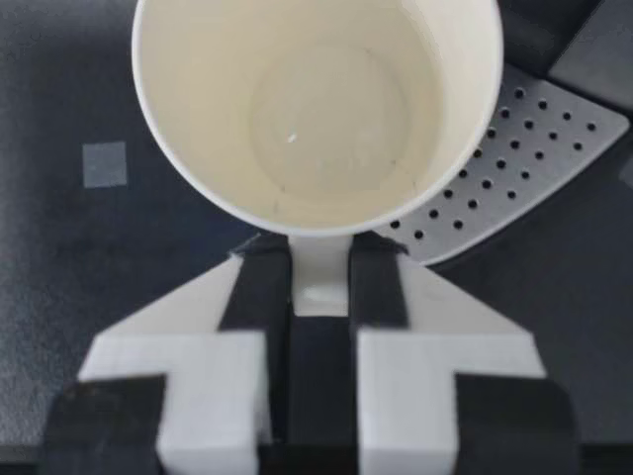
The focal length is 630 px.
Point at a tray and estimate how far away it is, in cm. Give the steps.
Pixel: (539, 148)
Endpoints: (435, 263), (570, 93)
Apparent span = √((570 - 435)² + (263 - 93)²) = 217 px
True span ≈ 7.6 cm
Depth = focal length × true span / apparent span = 630 × 7.6 / 217 = 22.1 cm
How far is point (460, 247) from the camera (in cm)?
22.0
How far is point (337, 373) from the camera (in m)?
0.25
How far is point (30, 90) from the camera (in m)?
0.27
